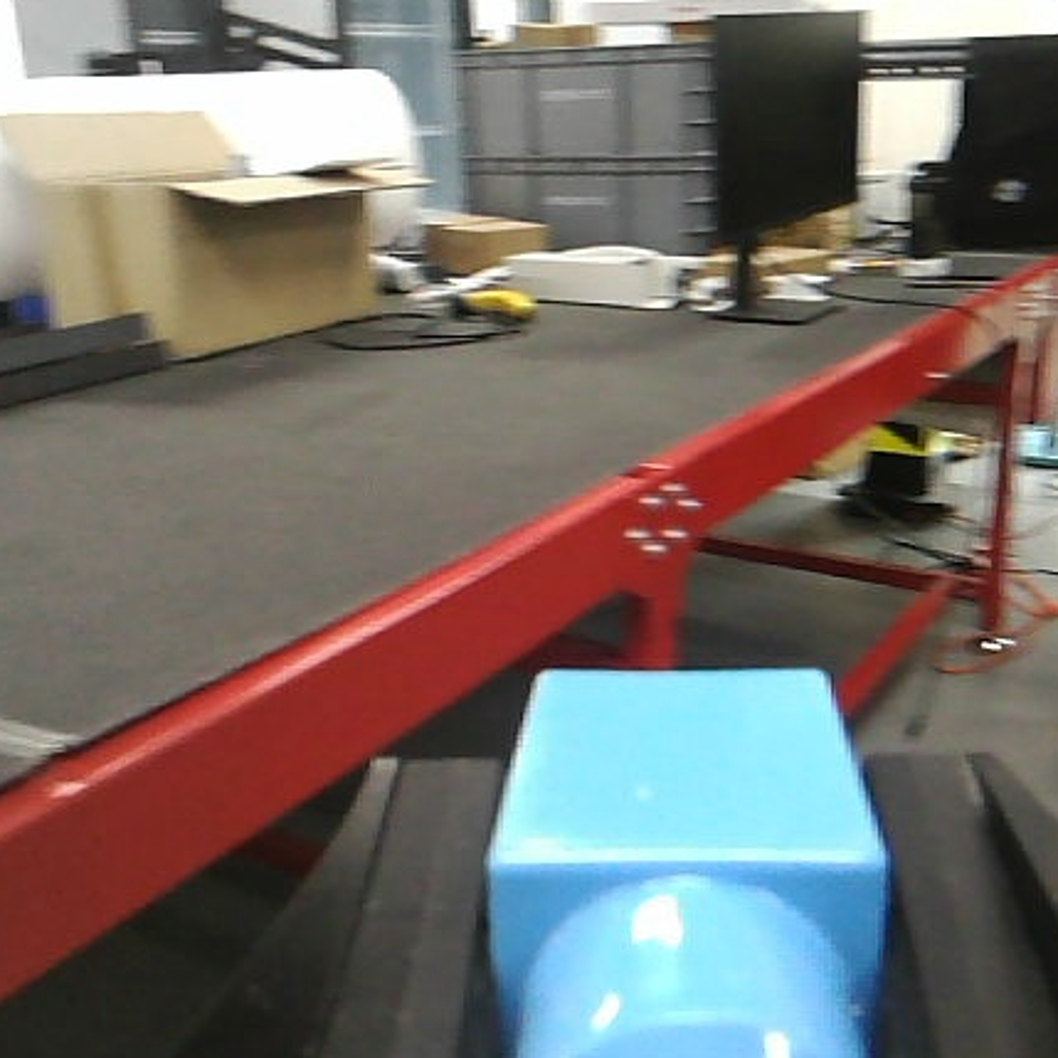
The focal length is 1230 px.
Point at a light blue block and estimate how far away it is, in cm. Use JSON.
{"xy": [684, 889], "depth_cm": 9.0}
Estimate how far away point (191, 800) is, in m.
0.723
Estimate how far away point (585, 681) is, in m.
0.117
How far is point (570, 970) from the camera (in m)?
0.087
